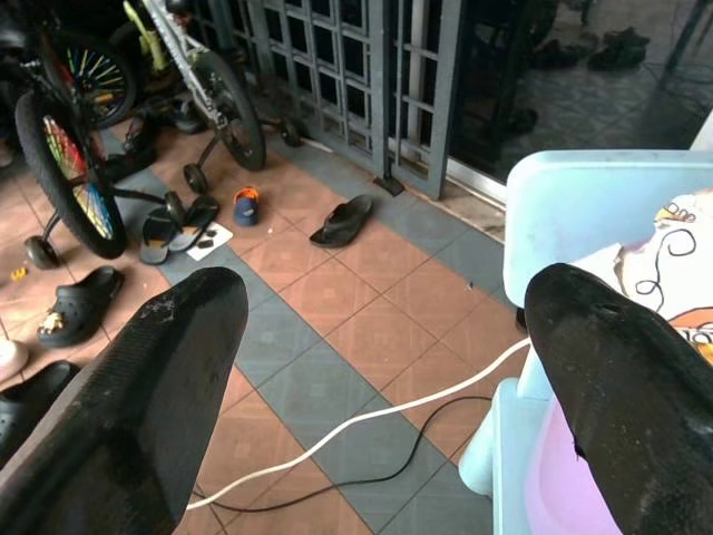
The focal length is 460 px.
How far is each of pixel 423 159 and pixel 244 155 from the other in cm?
55.9

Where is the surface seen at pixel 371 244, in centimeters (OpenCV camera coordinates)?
(2.9, -6.0, 121.1)

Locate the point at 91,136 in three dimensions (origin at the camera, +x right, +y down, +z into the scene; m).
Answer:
(-0.734, -0.357, 1.215)

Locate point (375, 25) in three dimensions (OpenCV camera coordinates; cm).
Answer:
(3.7, -58.7, 108.2)

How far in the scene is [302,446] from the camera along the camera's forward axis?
87.6 cm

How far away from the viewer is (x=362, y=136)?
1403mm

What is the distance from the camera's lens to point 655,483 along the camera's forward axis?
61mm

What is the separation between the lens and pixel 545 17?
95.9cm

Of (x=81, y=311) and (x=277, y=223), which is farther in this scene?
(x=277, y=223)

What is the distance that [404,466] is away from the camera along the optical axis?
84.3 cm

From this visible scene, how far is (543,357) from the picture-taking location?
0.096m

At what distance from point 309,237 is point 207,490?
2.159ft

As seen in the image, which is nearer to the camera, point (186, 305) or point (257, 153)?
point (186, 305)

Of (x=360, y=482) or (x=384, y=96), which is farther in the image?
(x=384, y=96)

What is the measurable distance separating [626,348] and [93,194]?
1.325 meters

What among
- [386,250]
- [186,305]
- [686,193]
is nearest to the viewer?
[186,305]

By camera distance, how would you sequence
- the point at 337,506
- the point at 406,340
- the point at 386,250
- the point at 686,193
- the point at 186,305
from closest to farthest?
the point at 186,305 < the point at 686,193 < the point at 337,506 < the point at 406,340 < the point at 386,250

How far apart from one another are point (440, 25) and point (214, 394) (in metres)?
1.144

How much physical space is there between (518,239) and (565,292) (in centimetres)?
37.9

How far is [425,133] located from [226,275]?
1.262 metres

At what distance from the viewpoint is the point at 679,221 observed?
0.290 m

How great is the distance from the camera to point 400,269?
115.1 centimetres

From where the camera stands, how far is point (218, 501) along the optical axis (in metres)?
0.817
